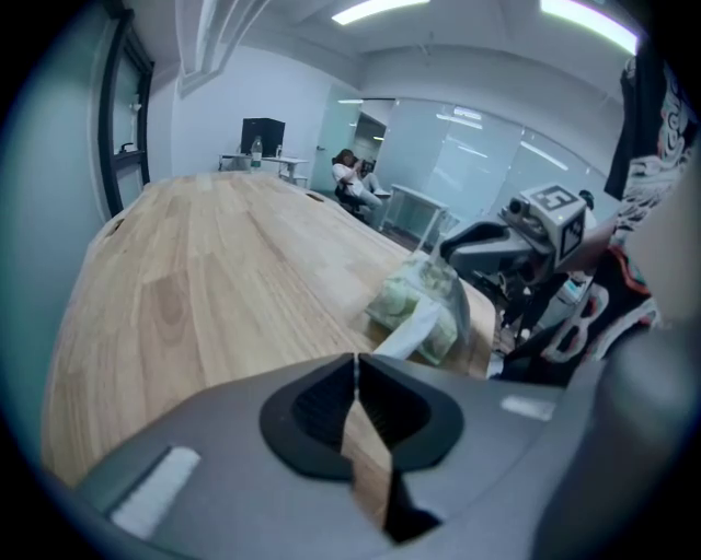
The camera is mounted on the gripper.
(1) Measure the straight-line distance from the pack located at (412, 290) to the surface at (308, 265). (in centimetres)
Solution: About 17.5 cm.
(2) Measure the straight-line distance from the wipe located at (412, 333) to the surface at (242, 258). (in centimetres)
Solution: About 27.3 cm.
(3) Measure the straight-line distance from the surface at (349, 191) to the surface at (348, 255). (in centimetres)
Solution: About 219.4 cm.
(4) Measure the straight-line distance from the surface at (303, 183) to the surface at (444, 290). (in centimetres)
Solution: About 359.7 cm.
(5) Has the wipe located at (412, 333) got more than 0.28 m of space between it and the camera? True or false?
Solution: False.
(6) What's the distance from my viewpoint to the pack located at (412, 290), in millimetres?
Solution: About 184 mm.
